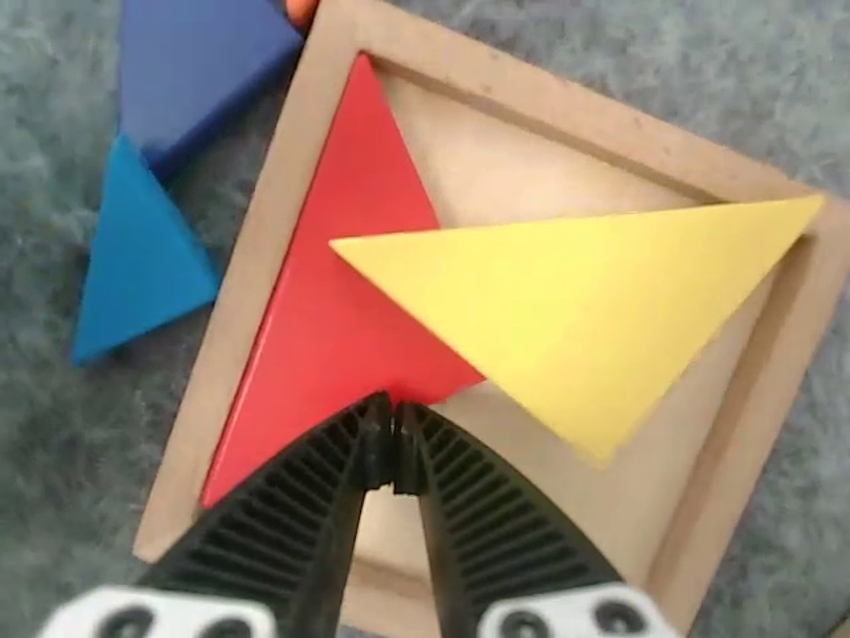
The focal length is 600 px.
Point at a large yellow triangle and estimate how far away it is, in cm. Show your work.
Position in the image: (582, 315)
Opposite edges: (576, 220), (597, 463)
Apparent size = √((597 − 576)² + (463 − 220)²) = 244 px
True size ≈ 5.3 cm
Distance = focal length × true size / apparent size = 600 × 5.3 / 244 = 13.0 cm
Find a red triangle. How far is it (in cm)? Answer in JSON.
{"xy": [335, 344], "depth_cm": 12.9}
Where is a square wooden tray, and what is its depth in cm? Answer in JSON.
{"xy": [509, 140], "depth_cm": 13.2}
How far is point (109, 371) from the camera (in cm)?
13.2
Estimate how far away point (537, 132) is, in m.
0.132
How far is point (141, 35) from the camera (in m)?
0.118
